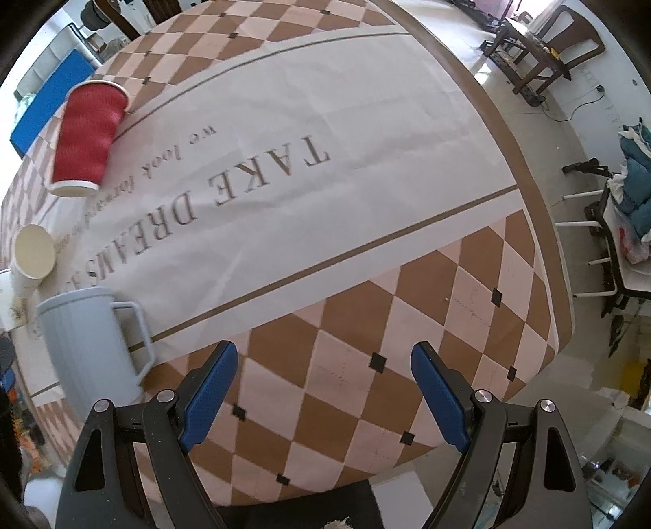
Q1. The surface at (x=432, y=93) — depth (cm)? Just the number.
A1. 18.6

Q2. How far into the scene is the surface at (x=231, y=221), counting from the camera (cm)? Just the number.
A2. 18.3

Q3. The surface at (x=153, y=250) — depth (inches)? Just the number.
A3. 7.2

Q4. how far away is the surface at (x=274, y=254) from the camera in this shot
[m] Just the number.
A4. 0.183

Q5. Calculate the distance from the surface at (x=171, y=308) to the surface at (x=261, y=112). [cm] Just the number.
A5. 18.7

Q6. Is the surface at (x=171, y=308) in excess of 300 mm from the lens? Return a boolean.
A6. false

